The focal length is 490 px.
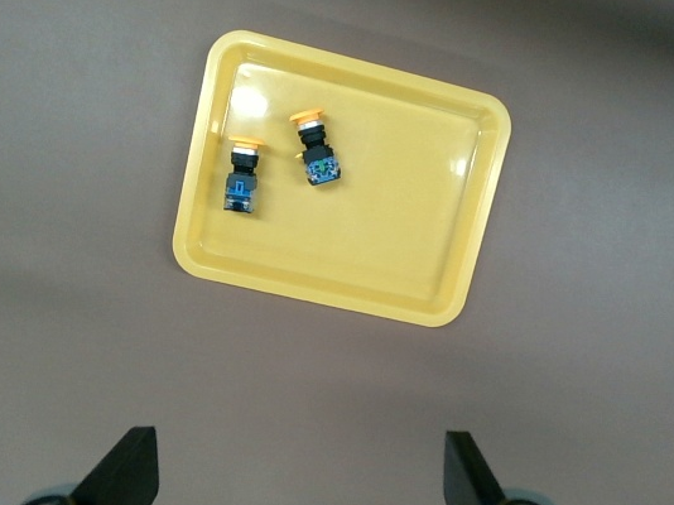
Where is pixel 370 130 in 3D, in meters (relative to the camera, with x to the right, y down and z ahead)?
(0.038, -0.137, 0.554)

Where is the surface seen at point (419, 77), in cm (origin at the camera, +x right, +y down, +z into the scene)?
(8.9, -18.9, 53.1)

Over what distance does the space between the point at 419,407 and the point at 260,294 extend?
9.39 inches

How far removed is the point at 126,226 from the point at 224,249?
0.366 ft

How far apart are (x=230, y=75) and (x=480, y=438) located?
523 mm

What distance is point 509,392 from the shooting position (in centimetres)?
60.0

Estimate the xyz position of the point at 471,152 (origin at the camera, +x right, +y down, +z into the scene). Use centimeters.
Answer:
(15.4, -11.5, 56.3)

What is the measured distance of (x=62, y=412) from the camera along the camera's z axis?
0.57m

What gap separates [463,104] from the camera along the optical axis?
54.1cm

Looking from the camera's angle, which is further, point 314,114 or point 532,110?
point 532,110

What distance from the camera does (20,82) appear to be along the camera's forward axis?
1.727ft

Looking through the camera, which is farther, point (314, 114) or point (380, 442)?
point (380, 442)

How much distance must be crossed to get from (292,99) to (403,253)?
0.21 metres

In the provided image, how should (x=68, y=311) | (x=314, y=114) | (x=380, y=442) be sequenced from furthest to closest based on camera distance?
(x=380, y=442) → (x=68, y=311) → (x=314, y=114)

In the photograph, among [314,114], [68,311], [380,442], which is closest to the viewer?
[314,114]

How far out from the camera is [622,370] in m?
0.61

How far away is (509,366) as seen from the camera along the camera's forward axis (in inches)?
23.48

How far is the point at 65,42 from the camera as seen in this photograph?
524mm

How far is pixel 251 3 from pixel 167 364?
41.8 centimetres

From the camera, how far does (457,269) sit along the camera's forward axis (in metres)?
0.56

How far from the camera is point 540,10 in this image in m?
0.55

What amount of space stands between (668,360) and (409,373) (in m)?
0.33
